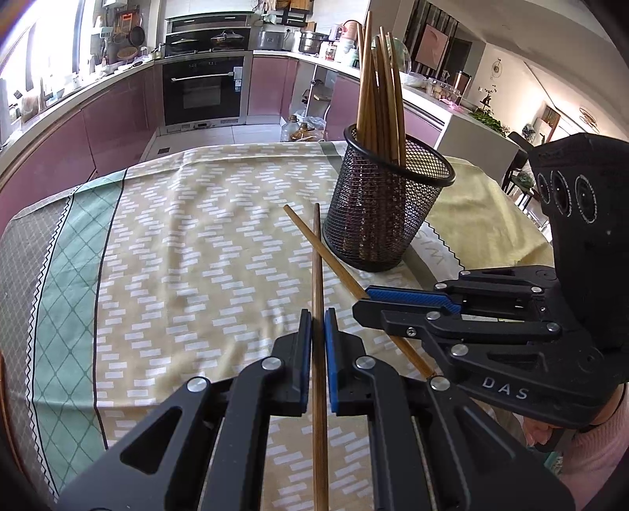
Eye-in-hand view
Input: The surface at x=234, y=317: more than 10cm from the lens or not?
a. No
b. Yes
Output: b. Yes
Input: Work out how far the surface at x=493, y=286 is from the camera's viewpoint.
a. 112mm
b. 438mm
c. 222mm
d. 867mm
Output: a. 112mm
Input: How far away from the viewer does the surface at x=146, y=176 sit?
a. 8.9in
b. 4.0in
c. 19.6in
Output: a. 8.9in
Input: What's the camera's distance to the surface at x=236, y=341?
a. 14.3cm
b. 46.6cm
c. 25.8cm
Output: a. 14.3cm
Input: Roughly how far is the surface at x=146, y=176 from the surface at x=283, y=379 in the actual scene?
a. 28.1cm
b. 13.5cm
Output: a. 28.1cm
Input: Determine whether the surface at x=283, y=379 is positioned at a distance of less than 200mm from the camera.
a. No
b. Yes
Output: b. Yes
